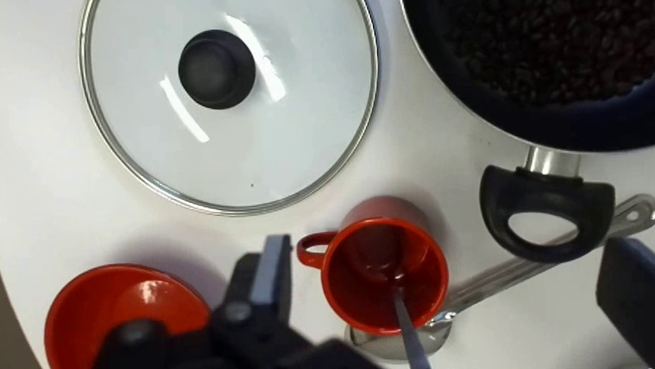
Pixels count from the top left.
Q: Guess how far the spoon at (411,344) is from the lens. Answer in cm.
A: 40.5 centimeters
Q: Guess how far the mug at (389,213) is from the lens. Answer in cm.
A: 42.0 centimeters
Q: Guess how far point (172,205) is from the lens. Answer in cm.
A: 51.0 centimeters
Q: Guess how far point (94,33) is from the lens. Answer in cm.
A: 47.7 centimeters
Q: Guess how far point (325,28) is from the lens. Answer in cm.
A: 45.5 centimeters
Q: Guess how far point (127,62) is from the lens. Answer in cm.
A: 48.0 centimeters
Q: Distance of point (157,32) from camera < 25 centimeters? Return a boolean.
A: false
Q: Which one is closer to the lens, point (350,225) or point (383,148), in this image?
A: point (350,225)
